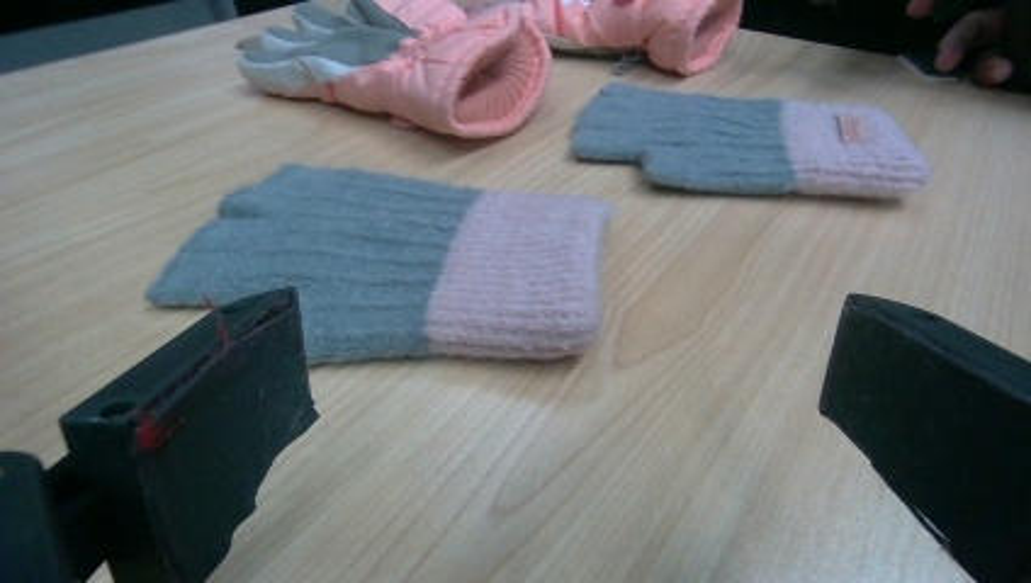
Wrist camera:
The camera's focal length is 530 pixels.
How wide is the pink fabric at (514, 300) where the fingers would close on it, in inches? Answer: 2.1 inches
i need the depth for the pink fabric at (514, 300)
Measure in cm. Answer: 16.5 centimeters
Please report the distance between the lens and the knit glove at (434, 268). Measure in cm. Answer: 18.3 centimeters
